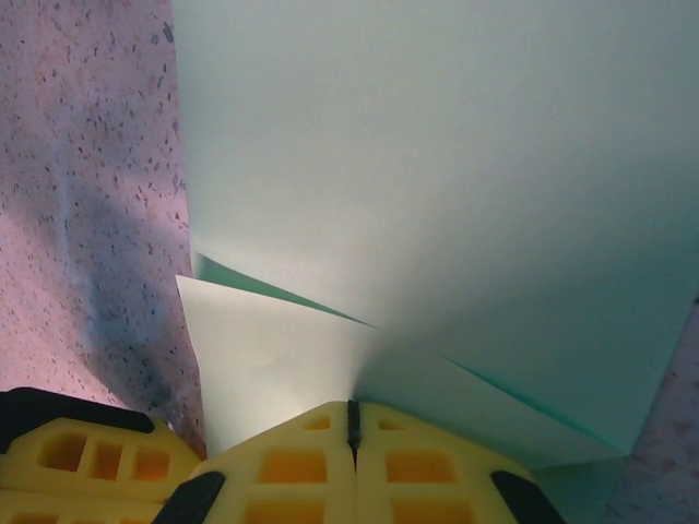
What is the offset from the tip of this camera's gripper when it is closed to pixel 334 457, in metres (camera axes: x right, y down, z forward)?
(-0.004, -0.004, -0.026)

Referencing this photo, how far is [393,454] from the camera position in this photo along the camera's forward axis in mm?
70

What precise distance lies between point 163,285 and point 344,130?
8.2cm

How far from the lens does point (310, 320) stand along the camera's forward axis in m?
0.097

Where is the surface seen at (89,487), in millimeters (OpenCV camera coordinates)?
(-68, 57, 110)

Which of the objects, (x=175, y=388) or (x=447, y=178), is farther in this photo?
(x=175, y=388)

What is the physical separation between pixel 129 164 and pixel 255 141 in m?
0.055

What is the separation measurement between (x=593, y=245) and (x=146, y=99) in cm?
11.3

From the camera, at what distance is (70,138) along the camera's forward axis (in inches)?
5.74

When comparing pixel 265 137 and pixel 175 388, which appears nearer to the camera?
pixel 265 137

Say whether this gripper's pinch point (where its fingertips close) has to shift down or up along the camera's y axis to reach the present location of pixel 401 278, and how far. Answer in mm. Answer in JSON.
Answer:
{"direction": "up", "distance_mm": 32}

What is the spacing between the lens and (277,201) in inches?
3.72

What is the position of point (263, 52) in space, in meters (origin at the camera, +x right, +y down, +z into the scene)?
(-0.018, -0.044, 0.088)

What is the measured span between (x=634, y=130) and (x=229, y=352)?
0.103 metres

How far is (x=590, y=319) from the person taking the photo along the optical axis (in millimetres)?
63

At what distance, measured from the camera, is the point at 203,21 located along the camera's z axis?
0.315ft

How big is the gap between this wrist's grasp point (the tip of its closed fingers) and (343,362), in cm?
1.4

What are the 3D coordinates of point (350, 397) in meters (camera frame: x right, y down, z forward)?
(0.000, 0.029, 0.095)

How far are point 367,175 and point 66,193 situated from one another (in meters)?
0.134

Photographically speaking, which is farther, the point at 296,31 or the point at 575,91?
the point at 296,31

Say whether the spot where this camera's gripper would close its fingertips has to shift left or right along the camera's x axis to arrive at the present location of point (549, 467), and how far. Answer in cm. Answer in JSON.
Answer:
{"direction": "right", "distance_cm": 3.2}

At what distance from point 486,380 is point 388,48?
6.0 centimetres

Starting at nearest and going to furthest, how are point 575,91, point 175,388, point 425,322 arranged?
1. point 575,91
2. point 425,322
3. point 175,388

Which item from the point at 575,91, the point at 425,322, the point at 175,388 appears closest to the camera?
the point at 575,91

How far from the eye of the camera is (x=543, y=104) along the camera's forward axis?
0.060 metres

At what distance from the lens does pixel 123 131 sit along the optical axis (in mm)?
125

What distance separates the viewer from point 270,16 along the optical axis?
8.5cm
